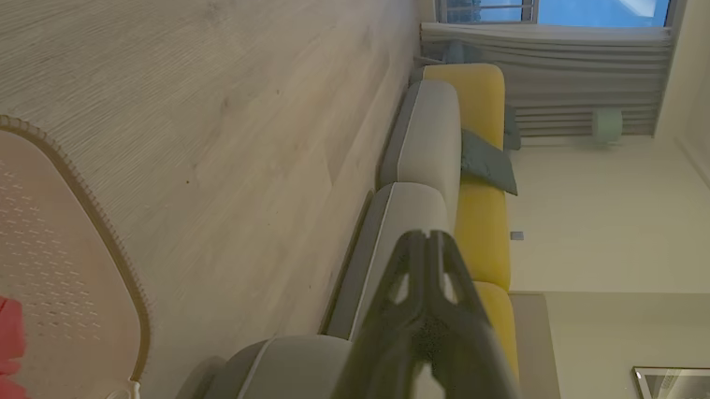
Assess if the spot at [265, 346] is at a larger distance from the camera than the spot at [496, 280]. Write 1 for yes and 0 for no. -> 0
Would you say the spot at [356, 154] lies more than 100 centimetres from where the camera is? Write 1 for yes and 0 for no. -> 1
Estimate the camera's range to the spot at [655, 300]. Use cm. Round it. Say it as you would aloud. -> Two hundred fifty-four centimetres
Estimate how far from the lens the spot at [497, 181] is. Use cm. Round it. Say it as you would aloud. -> Two hundred ninety-two centimetres
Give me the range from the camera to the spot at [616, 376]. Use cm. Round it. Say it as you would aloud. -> Two hundred forty-six centimetres
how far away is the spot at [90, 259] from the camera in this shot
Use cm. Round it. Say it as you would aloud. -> Forty-nine centimetres
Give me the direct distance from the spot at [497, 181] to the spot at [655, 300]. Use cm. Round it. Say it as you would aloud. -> One hundred twenty-three centimetres
